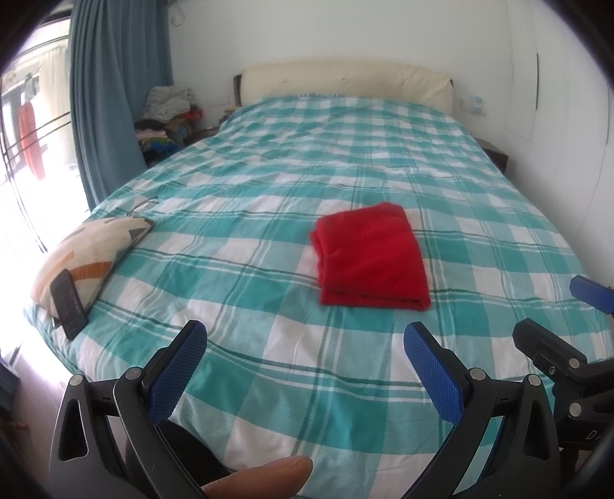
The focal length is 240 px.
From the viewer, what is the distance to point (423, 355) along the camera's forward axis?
8.8 centimetres

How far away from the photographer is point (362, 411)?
229mm

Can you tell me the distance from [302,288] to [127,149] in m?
1.873

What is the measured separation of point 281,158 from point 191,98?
5.540ft

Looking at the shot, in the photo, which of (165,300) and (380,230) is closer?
(165,300)

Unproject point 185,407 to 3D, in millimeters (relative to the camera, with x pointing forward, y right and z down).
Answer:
(220, -145, 187)

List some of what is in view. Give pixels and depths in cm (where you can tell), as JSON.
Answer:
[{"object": "dark phone", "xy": [69, 303]}, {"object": "cream headboard", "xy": [345, 85], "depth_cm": 133.0}, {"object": "patterned cushion", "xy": [88, 253]}, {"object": "red garment", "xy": [372, 257], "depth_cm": 38.7}, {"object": "teal-and-white checked bed", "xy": [269, 184], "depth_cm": 68.5}]

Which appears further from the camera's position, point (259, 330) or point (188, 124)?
point (188, 124)

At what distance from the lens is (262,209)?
0.578 metres

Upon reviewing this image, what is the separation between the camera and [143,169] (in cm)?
153.5

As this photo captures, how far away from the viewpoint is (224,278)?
41.6 cm

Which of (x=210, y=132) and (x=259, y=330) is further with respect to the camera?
(x=210, y=132)

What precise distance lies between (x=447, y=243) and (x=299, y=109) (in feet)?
4.450

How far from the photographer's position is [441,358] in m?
0.076

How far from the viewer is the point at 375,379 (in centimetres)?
26.2

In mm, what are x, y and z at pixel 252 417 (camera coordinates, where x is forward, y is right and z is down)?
(224, -60, 188)

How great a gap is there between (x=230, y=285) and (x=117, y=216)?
620 millimetres

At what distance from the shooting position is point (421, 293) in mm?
340
